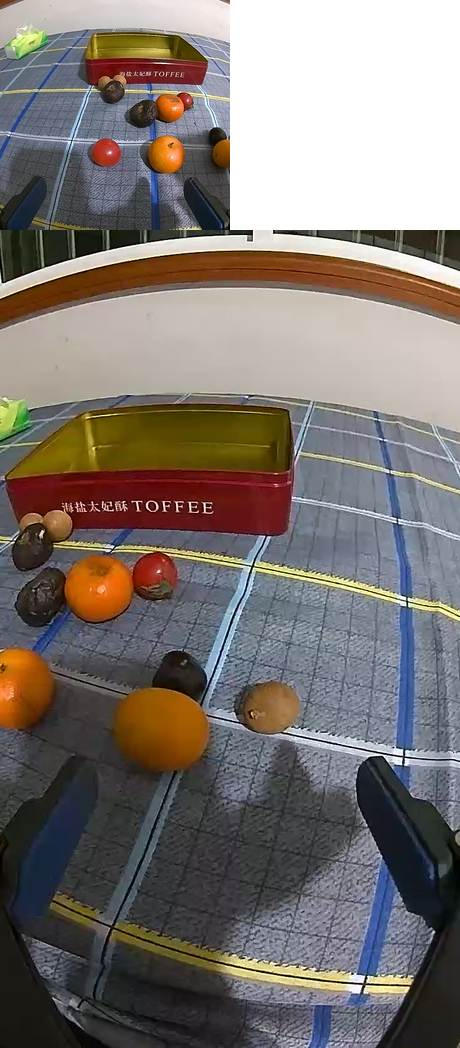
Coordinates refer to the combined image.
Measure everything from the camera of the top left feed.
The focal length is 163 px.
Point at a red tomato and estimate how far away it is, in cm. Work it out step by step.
Pixel: (106, 152)
Edges: (92, 152), (121, 152)
Size in pixels = 121 − 92 = 29 px
Real size ≈ 3.1 cm
Depth = focal length × real size ÷ size in pixels = 163 × 3.1 ÷ 29 = 17.4 cm
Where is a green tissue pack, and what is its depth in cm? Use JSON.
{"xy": [26, 44], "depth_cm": 40.6}
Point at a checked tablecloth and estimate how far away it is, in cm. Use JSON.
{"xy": [8, 115], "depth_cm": 24.3}
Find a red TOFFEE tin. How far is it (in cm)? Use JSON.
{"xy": [147, 74], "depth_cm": 27.2}
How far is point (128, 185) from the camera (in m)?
0.163
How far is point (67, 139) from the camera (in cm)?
20.8
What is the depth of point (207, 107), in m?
0.243
